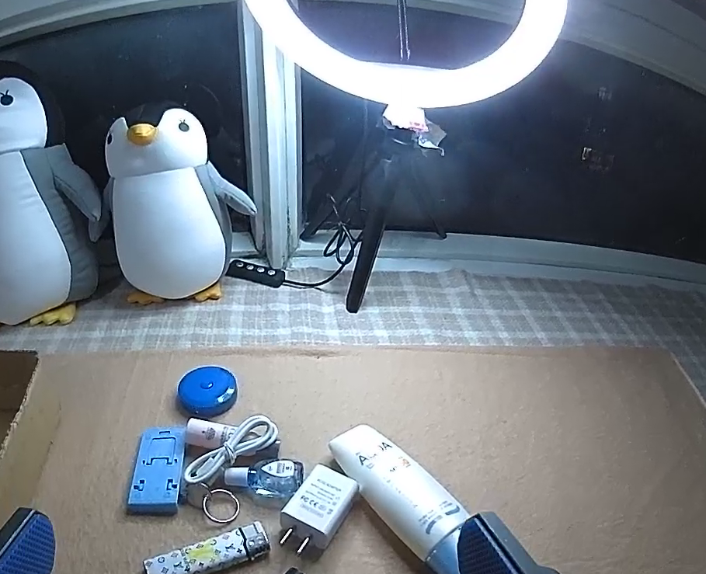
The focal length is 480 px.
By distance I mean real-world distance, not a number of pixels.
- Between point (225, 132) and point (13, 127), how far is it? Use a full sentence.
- Measured point to point, point (13, 127) and point (225, 132) are 0.238 m apart.
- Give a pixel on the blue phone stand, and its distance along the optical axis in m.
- (155, 471), 0.302 m
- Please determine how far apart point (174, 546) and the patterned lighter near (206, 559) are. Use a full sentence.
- The direct distance between point (174, 546) and the patterned lighter near (206, 559) works out to 0.030 m.
